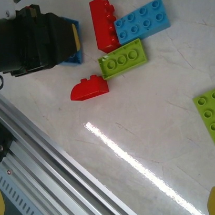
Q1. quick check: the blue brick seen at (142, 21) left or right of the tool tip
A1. Right

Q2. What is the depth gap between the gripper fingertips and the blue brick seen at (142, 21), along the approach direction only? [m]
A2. 0.21 meters

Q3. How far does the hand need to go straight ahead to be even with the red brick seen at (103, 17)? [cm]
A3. 23 centimeters

